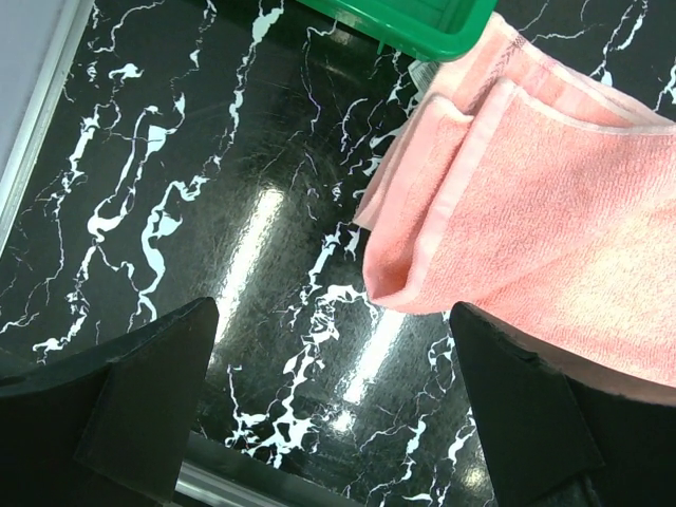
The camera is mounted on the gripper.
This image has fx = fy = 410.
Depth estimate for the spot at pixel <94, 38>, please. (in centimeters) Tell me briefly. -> The spot at pixel <94, 38> has a depth from the camera of 28.3 centimeters.
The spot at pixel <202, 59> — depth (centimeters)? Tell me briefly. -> The spot at pixel <202, 59> has a depth from the camera of 28.5 centimeters.
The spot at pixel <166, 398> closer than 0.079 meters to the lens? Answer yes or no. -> No
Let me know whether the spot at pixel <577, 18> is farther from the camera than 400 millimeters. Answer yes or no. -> No
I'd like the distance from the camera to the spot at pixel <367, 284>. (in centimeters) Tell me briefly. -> From where the picture was taken, the spot at pixel <367, 284> is about 27.1 centimeters away.
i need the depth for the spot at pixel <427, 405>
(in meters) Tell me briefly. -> Seen from the camera, the spot at pixel <427, 405> lies at a depth of 0.320 meters.
